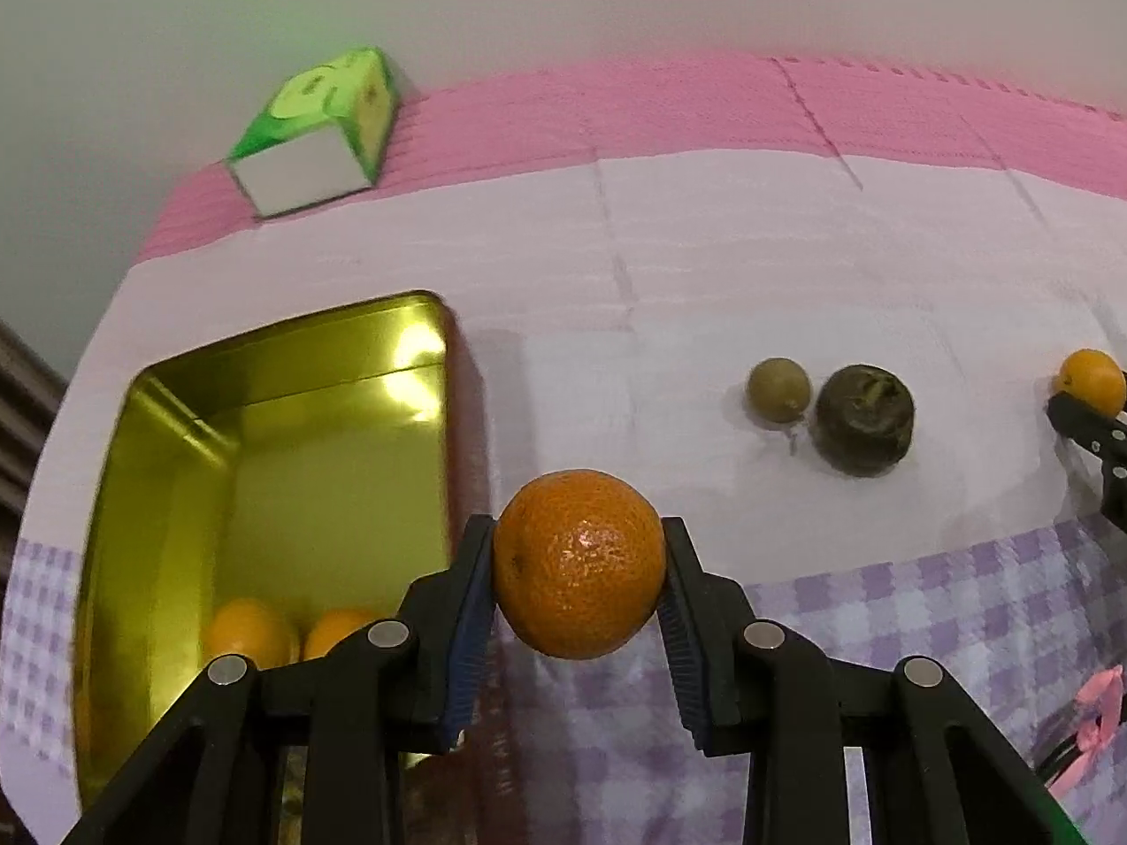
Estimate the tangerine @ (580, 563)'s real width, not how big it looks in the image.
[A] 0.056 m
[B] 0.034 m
B
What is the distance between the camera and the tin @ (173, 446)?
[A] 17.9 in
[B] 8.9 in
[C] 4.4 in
B
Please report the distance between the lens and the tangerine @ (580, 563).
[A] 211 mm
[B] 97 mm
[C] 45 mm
B
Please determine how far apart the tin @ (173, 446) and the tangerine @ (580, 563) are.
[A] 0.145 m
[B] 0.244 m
B
